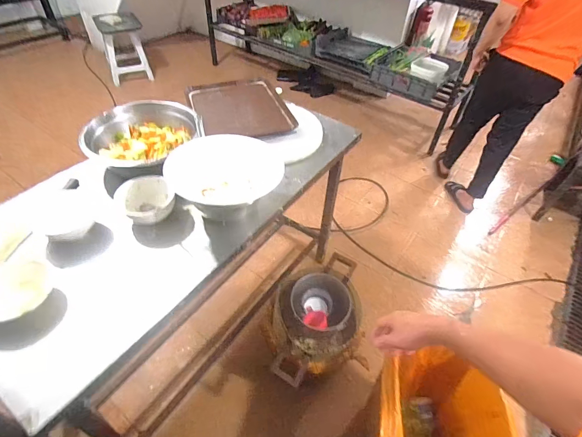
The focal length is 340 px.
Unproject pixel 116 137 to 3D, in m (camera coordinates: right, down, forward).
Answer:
(-0.554, -0.258, 1.092)

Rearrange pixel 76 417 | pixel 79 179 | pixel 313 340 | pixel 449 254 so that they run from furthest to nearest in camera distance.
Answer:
pixel 449 254 → pixel 313 340 → pixel 79 179 → pixel 76 417

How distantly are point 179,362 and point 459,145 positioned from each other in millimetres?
1936

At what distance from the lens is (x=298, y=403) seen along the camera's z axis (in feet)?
4.286

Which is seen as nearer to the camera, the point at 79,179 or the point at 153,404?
the point at 79,179

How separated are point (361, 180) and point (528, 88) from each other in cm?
96.6

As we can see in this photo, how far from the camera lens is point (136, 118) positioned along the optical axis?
3.492 feet

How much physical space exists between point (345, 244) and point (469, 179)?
871 mm

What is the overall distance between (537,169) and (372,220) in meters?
1.340

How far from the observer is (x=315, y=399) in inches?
52.18

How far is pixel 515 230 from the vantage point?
78.25 inches

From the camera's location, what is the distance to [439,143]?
2.398 metres

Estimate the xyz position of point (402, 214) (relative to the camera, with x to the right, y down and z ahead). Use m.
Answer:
(0.653, -0.024, 2.002)

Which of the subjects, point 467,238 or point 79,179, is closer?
point 79,179

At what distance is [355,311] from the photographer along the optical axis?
1.223 m

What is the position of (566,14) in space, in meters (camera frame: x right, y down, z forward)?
(1.100, -0.813, 1.369)

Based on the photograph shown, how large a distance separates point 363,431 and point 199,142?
1182mm

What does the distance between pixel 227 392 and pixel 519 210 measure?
193.8 centimetres

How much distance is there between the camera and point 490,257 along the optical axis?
6.154 ft

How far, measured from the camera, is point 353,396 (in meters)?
1.346

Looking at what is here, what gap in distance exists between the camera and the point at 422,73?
6.841 feet

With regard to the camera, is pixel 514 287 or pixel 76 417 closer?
pixel 76 417

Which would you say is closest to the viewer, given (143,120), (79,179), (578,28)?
(79,179)
